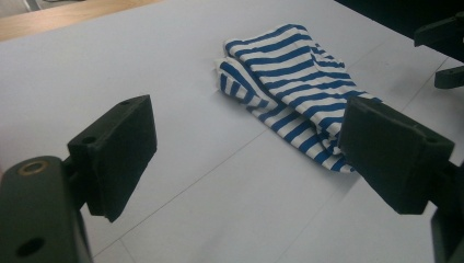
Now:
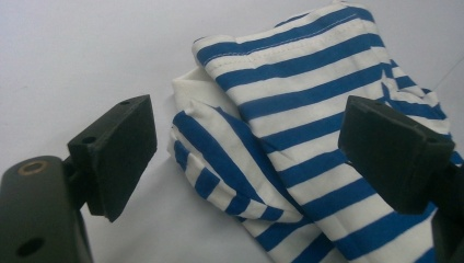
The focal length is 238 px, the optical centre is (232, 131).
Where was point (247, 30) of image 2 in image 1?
hidden
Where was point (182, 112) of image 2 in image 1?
[223, 62]
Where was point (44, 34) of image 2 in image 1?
[150, 48]
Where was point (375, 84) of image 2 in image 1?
[307, 54]
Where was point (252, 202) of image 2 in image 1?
[254, 96]
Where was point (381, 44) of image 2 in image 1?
[309, 38]
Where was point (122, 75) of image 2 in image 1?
[188, 62]
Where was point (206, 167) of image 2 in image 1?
[234, 80]
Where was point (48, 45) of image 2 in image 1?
[153, 52]
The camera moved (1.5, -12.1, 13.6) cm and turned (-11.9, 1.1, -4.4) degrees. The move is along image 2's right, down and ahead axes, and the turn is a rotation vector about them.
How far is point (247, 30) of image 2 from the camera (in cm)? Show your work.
Match in image 1: hidden, so can't triangulate
Estimated depth ≈ 18.6 cm
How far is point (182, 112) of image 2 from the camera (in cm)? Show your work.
Match in image 1: (223, 62)
Lens distortion: small
Corrected for the turn = (223, 62) rotated by (11.9, -1.1, 4.4) degrees = (225, 3)
Shift in y = 3 - 112 = -109 px
Pixels from centre = 3 - 131 = -128 px
Depth = (focal length · move down - pixels from centre · move ahead) / shift = (238 · (-12.1) - (-128) · 13.6) / (-109) = (-2879.8 - (-1740.8)) / (-109) = -1139 / (-109) = 10.4 cm
